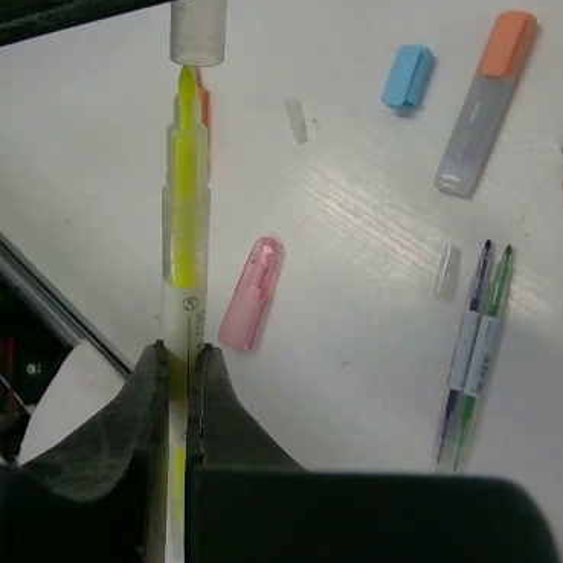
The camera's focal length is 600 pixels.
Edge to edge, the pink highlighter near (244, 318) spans 3cm.
